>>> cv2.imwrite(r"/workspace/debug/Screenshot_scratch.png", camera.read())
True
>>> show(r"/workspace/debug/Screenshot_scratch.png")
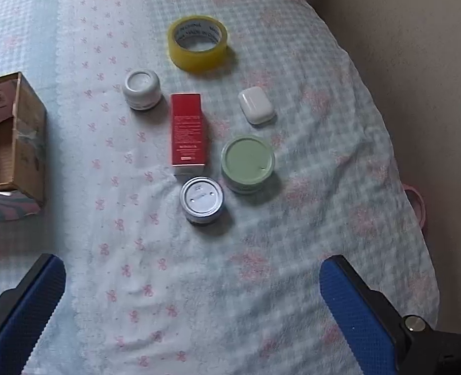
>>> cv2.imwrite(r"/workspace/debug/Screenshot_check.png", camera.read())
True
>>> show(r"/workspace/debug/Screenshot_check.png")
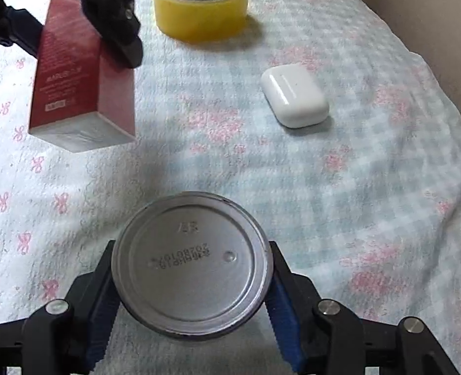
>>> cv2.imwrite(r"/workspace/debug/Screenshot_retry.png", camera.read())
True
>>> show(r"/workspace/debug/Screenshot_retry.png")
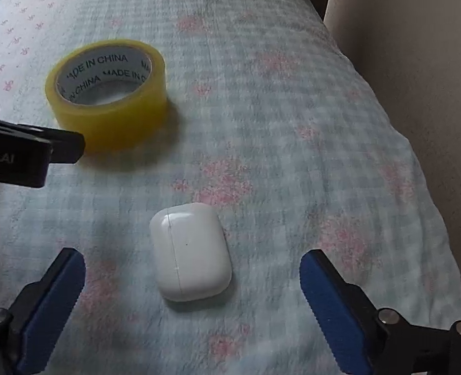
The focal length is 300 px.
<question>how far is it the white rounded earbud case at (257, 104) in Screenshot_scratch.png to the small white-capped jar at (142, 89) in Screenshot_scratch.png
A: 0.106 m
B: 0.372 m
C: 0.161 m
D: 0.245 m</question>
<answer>C: 0.161 m</answer>
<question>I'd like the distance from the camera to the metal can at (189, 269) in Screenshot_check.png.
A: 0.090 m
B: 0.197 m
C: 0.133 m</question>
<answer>A: 0.090 m</answer>
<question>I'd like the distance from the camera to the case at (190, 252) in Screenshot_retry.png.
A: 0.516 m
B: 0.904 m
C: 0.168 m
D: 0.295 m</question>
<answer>C: 0.168 m</answer>
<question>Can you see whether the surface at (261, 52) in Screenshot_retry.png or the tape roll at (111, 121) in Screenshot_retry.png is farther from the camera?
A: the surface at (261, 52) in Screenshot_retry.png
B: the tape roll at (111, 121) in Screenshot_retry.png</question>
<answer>A: the surface at (261, 52) in Screenshot_retry.png</answer>
